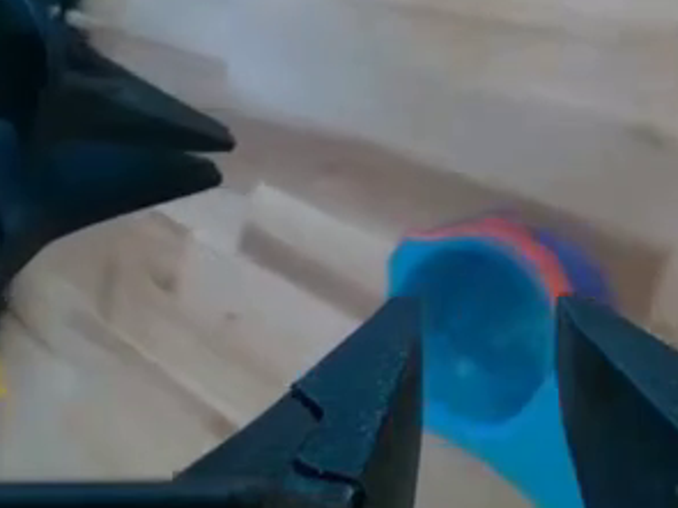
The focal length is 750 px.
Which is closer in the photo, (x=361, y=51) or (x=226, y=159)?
(x=361, y=51)

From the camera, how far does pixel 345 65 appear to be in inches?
14.96

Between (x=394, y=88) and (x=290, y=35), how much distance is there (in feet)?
0.255

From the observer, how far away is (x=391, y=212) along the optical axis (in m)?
0.362

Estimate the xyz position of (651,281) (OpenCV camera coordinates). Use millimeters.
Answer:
(124, 11, 285)

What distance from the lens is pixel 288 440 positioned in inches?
2.59

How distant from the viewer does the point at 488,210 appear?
0.330m

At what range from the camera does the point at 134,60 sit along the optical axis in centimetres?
48.4

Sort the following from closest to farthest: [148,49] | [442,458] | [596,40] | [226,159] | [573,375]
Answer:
1. [573,375]
2. [596,40]
3. [442,458]
4. [226,159]
5. [148,49]

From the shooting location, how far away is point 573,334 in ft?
0.303

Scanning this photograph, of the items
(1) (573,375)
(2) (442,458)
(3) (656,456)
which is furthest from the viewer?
(2) (442,458)

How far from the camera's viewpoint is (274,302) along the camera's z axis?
0.411 meters

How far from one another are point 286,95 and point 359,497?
36.3cm

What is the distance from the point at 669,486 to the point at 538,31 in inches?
11.01

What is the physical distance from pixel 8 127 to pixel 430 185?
0.186 m

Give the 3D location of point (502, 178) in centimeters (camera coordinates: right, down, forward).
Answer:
(7.3, -3.4, 32.6)

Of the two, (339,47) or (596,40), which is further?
(339,47)

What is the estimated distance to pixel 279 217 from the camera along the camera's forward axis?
408 mm

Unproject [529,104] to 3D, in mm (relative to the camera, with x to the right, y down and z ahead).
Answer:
(84, -66, 316)

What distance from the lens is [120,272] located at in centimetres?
49.1

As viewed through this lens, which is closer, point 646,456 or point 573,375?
point 646,456

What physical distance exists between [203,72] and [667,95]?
271mm

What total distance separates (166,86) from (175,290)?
4.91 inches
